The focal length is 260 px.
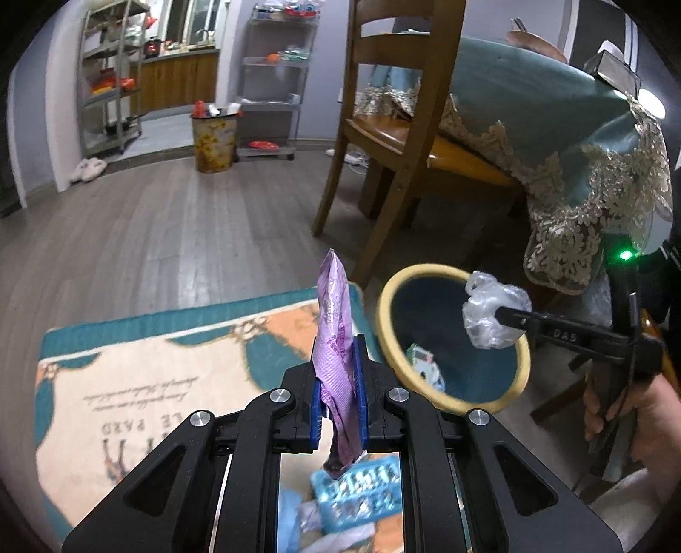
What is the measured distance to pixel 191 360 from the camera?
0.258 m

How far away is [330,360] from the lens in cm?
9.7

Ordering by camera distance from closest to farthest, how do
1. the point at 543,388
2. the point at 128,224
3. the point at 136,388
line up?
the point at 136,388 → the point at 543,388 → the point at 128,224

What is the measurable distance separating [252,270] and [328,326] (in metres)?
0.634

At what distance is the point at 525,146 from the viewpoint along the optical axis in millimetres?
410

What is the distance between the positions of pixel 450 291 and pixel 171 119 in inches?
118.37

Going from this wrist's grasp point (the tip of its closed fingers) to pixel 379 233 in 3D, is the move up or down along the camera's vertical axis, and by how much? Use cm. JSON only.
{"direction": "up", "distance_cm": 13.2}

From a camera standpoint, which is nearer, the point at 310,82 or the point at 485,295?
the point at 485,295

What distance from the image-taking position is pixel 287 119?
1243mm

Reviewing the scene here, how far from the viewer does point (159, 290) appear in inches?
22.56

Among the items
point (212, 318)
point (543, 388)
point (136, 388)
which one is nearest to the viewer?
point (136, 388)

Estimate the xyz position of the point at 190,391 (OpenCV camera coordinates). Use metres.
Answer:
(-0.165, 0.121, 0.233)

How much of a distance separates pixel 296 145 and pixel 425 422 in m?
1.671

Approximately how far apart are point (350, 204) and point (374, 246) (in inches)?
22.46

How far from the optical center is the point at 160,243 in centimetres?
69.0

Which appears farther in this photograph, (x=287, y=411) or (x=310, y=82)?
(x=310, y=82)

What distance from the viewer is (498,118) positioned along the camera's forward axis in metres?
0.423

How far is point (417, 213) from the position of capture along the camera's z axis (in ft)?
3.702

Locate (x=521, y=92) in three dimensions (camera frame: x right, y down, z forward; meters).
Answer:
(0.374, -0.392, 0.338)

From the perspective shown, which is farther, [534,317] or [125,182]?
[125,182]

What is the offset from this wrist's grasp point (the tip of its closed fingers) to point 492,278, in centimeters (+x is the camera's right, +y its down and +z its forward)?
(15.4, -3.7, 10.4)

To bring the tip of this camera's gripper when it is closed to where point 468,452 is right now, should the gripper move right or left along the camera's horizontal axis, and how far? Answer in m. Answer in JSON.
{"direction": "right", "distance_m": 0.034}

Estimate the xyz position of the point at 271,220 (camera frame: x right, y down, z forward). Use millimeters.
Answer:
(-244, -212, 877)

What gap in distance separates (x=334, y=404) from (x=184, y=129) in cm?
244.8

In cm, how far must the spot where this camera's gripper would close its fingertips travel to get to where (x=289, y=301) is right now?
22.6

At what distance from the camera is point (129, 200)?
826 millimetres

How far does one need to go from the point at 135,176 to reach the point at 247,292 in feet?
3.515
